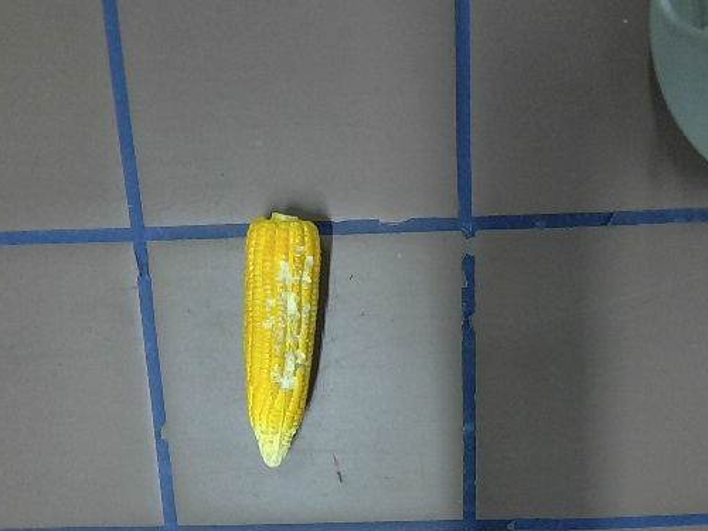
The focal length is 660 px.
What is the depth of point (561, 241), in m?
0.470
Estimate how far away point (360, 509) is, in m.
0.518
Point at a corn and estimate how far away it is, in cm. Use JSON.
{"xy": [282, 244], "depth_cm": 43.0}
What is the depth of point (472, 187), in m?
0.462
